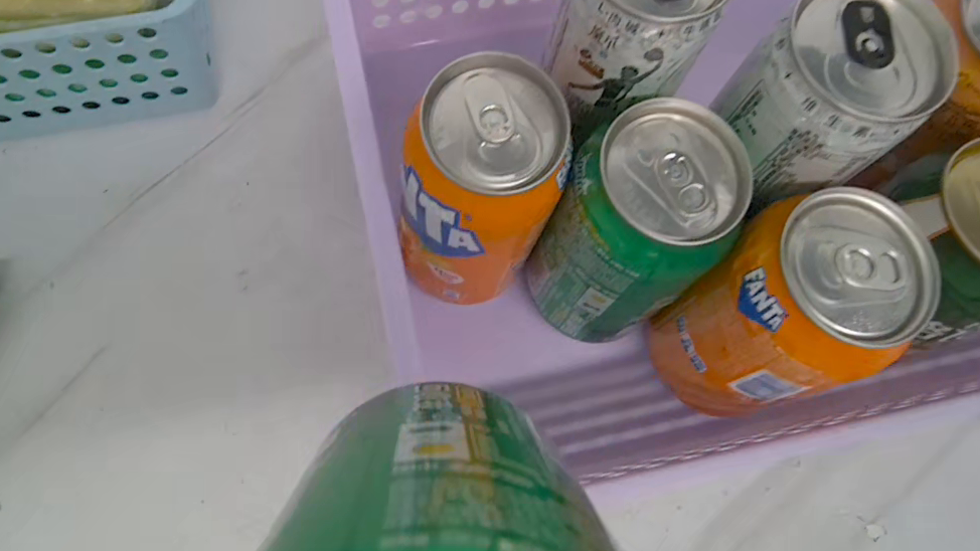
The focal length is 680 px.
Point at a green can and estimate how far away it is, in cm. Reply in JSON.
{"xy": [643, 226], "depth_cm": 23.0}
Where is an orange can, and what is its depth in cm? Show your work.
Location: (489, 138)
Endpoints: (403, 173), (563, 182)
Size in the image = √((563 − 403)² + (182 − 173)²) = 160 px
True size ≈ 5.7 cm
Distance = focal length × true size / size in the image = 680 × 5.7 / 160 = 24.2 cm
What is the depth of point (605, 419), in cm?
32.3
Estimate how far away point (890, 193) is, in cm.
25.5
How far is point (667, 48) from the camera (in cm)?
23.1
